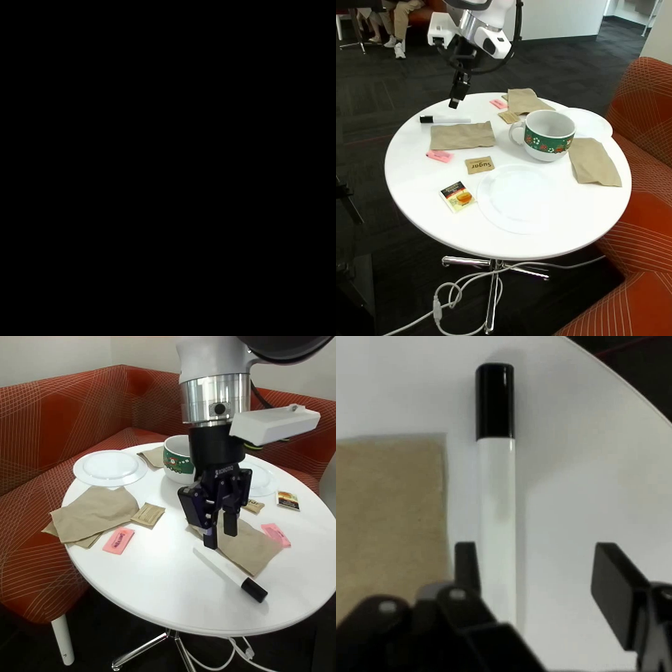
I need the actual distance from point (622,425) to point (602,512), not the on-screen one. (in millimeters) No need to be exact. about 45 millimeters
If I drew a straight line from point (631,424) to point (620,535), how long would it be? (in millimeters) No need to be exact. about 57 millimeters
Please give distance of point (546,348) from point (512,484). (in millimeters) No need to be exact. about 71 millimeters
depth of point (546,348)
(in millimeters) No need to be exact. about 236 millimeters
distance camera point (622,425)
(in millimeters) No need to be exact. about 242 millimeters
Are the camera and point (613,587) separated by more than 380 millimeters? True or false? false
Guess how far point (631,424) is from the lens. (in millimeters) No need to be exact. about 242 millimeters
